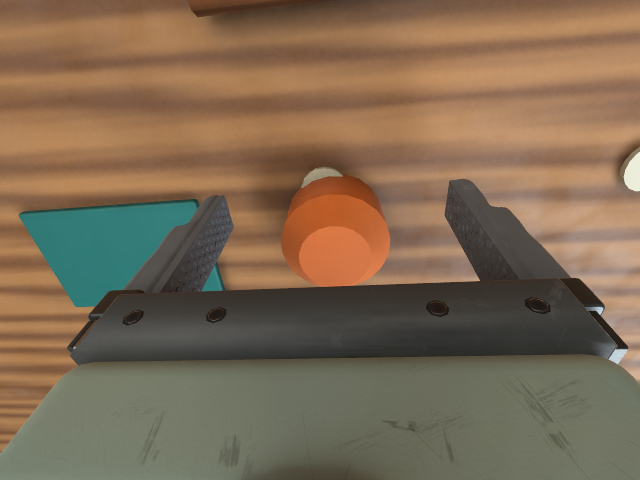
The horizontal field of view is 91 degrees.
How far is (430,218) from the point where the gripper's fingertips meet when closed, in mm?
72

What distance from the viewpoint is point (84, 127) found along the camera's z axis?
18.0cm

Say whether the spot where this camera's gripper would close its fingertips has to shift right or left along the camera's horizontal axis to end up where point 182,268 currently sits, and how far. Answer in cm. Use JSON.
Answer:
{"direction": "left", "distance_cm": 5.8}

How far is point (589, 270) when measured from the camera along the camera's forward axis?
213mm

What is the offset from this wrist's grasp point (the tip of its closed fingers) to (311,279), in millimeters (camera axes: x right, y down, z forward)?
(-12, 39, 8)

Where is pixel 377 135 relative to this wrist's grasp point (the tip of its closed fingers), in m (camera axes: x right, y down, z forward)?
(0.024, -0.040, 0.013)

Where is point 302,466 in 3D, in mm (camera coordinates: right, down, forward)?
(-3, 33, 46)

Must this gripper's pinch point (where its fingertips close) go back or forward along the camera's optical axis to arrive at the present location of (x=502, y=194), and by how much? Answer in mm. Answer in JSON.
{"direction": "forward", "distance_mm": 27}

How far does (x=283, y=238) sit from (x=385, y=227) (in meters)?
0.05

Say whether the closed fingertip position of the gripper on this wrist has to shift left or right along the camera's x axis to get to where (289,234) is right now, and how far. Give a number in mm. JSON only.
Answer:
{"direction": "left", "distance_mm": 24}

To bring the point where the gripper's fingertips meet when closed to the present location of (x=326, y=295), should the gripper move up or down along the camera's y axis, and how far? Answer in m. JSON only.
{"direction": "down", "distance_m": 0.031}

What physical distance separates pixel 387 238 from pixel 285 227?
5.4cm

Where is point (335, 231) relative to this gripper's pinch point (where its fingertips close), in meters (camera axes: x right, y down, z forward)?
(0.000, 0.014, -0.008)

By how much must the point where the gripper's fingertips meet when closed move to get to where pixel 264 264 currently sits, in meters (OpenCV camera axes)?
(-0.047, 0.035, 0.060)

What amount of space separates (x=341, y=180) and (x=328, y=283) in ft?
0.19

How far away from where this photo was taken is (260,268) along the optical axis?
8.84 inches

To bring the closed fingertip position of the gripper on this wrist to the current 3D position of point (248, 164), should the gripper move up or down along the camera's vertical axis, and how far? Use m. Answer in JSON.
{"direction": "up", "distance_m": 0.027}

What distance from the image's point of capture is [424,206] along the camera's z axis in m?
0.20

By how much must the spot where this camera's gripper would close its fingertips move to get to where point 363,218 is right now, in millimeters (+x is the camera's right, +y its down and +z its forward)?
(14, 7, -5)

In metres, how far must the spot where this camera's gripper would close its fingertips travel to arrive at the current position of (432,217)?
0.07
